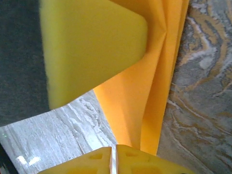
[INFO] the folded paper @ (150,88) / point (22,132) distance: 20.7 centimeters.
[INFO] the folded paper @ (150,88) depth value: 7.9 centimeters.
[INFO] point (26,126) or point (230,120) nearer camera: Point (230,120).
[INFO] camera depth of point (22,132): 23.0 centimeters.
